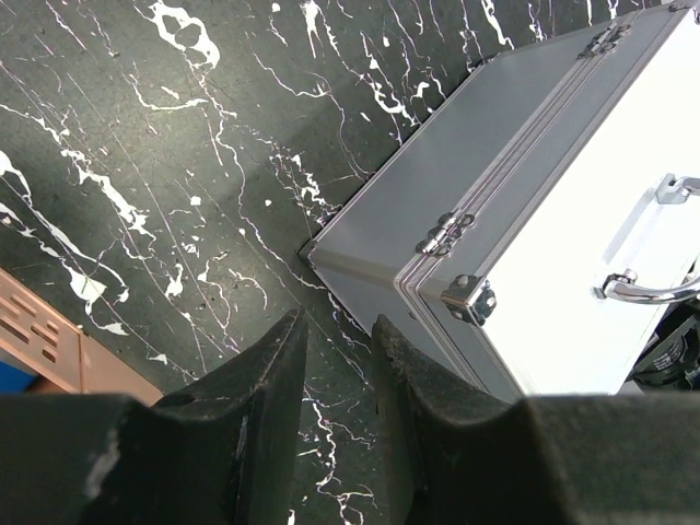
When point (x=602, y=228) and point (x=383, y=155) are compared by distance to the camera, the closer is point (x=602, y=228).
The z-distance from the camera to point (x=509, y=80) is 32.1 cm.
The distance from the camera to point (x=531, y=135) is 25.0 cm.
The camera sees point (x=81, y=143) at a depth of 23.3 cm.
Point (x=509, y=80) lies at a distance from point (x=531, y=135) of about 9.7 cm.
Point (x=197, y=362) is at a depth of 28.7 cm.
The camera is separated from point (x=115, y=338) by 25.7 cm.
